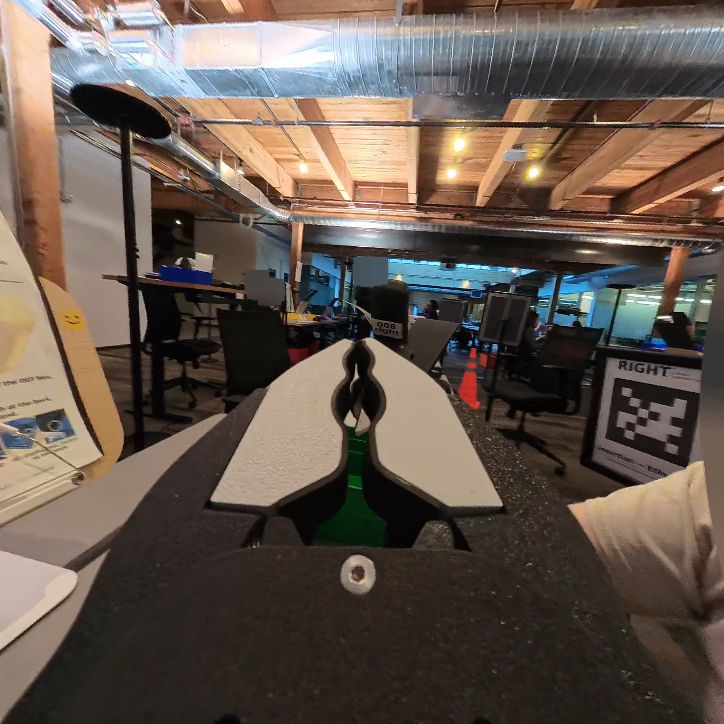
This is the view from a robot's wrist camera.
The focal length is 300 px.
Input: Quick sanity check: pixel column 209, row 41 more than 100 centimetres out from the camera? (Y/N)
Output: Y
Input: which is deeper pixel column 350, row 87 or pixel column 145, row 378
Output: pixel column 145, row 378
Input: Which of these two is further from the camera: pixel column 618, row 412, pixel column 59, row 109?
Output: pixel column 59, row 109
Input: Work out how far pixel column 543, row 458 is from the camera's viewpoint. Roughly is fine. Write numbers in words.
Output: two hundred forty-five centimetres
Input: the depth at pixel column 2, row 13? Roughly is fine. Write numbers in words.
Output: one hundred eighty-seven centimetres
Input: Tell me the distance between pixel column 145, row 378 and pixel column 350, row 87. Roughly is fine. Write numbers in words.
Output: three hundred fifty centimetres
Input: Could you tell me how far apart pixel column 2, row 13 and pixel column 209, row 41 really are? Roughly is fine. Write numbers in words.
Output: one hundred eighteen centimetres
